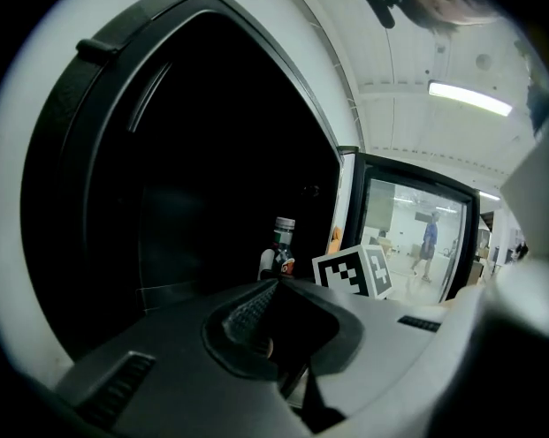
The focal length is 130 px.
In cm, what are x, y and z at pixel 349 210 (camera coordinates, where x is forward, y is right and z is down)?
(24.7, 15.1, -1.6)

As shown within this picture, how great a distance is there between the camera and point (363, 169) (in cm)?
23.7

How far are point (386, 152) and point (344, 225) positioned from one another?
3.868 metres

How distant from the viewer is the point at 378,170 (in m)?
0.233

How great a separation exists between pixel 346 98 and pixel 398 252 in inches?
88.43

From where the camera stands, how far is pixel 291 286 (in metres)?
0.091

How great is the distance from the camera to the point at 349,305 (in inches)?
2.33

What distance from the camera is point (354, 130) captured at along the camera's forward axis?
1900 millimetres

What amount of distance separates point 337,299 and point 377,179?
0.293 metres

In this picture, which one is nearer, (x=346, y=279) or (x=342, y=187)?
(x=346, y=279)

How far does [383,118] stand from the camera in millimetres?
1652

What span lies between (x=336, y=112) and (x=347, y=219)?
1522mm

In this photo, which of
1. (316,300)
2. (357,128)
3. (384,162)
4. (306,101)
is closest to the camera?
(316,300)

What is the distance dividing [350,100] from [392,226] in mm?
2318

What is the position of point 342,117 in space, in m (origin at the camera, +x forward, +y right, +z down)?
(1.295, 0.842, -1.252)

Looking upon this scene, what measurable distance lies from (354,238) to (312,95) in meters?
0.254

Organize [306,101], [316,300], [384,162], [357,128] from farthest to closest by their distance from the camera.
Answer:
[357,128], [384,162], [306,101], [316,300]

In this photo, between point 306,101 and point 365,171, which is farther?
point 365,171

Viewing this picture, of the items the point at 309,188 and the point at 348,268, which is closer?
the point at 348,268

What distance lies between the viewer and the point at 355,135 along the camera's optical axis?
6.581 ft

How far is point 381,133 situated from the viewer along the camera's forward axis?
205.7 centimetres

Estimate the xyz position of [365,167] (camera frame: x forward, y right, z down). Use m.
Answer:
(0.239, 0.193, -0.109)

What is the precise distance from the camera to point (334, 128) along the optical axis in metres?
1.121
